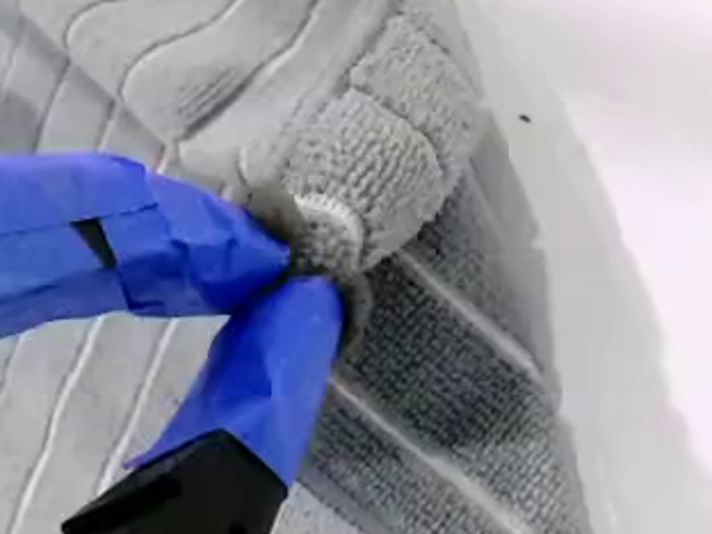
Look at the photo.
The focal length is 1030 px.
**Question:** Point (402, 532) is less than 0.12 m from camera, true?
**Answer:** No.

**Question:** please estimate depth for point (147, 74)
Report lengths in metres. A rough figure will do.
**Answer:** It's roughly 0.20 m from the lens.

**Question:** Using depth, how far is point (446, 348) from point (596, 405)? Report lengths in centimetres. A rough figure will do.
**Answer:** It comes to 3 cm.

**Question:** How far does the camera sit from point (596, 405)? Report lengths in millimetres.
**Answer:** That's 182 mm.

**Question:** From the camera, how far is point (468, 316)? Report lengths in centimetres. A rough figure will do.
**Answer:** Somewhere near 17 cm.

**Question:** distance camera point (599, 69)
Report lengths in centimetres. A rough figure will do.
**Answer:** Looks like 18 cm.

